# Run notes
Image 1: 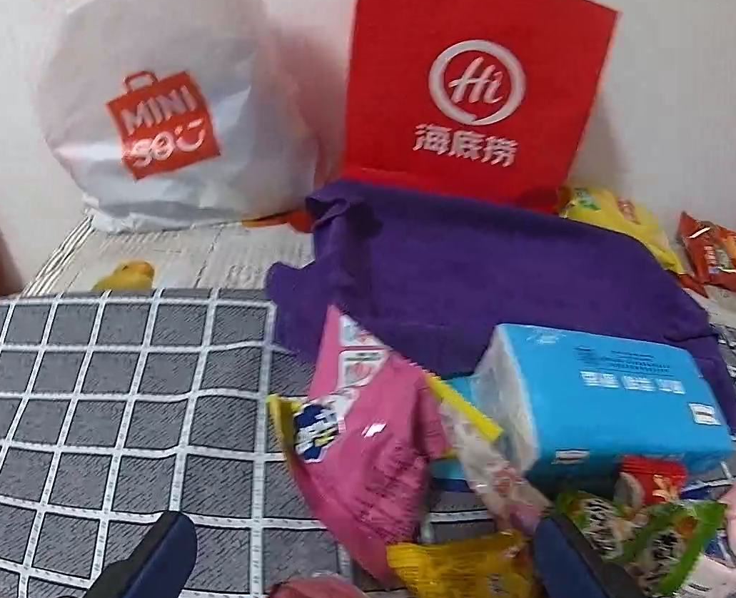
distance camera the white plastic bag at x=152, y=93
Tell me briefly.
That's 30.7 cm.
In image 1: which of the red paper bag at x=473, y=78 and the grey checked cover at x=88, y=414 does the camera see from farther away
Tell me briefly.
It would be the red paper bag.
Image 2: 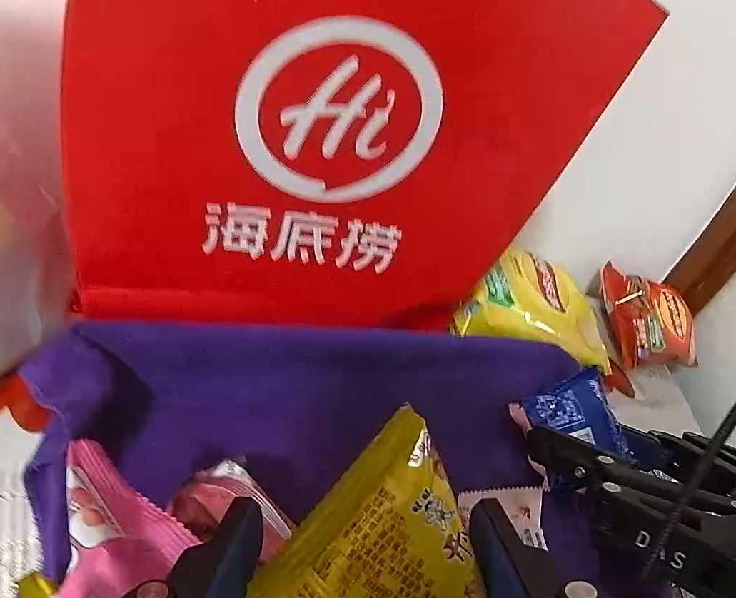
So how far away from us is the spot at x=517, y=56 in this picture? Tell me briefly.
About 15.7 cm.
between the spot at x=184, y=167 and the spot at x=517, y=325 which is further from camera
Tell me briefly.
The spot at x=517, y=325 is farther.
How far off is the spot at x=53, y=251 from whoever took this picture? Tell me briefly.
Maybe 20.2 cm.
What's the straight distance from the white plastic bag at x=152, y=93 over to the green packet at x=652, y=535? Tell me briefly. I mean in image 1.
~43.7 cm
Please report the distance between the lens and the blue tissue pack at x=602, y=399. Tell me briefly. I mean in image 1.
Depth: 19.9 cm.
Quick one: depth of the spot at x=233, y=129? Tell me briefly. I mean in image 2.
Estimated at 16.2 cm.
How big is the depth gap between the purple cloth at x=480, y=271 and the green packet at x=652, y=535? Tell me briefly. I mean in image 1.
24.6 cm, approximately.
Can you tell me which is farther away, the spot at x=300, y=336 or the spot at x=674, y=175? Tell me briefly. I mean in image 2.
Probably the spot at x=674, y=175.
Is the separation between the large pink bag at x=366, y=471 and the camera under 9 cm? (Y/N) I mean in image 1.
N.
